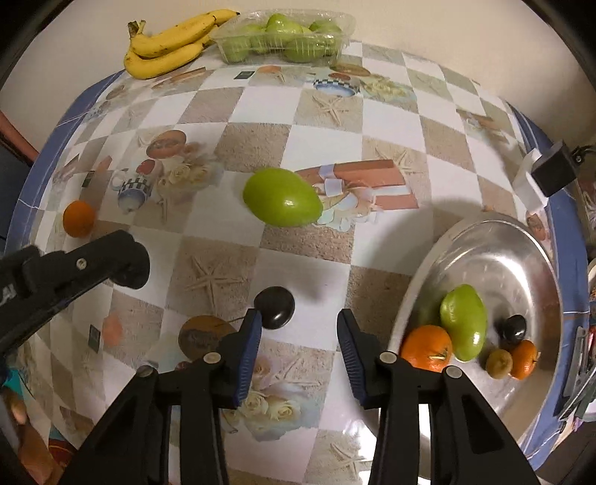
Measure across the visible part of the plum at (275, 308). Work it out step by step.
True size ≈ 2.7 cm
Endpoints: (266, 288), (284, 325)
Apparent size = √((284 - 266)² + (325 - 288)²) = 41 px
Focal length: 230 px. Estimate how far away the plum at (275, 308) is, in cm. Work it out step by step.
Distance = focal length · true size / apparent size = 230 · 2.7 / 41 = 15.1 cm
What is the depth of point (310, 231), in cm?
16.4
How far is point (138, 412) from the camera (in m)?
0.044
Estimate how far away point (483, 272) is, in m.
0.149
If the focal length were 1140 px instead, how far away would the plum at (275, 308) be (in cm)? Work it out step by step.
Distance = focal length · true size / apparent size = 1140 · 2.7 / 41 = 75.1 cm
